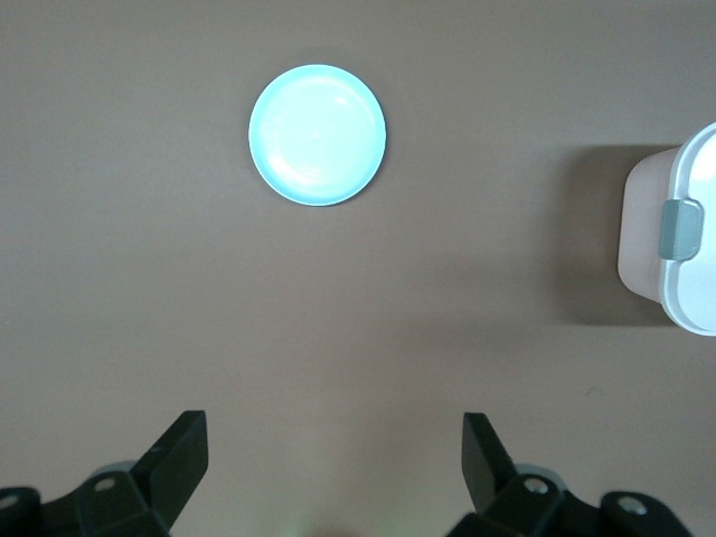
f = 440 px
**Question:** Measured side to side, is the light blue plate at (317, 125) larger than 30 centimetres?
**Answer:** no

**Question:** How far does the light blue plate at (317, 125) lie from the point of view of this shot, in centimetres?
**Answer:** 59.0 centimetres

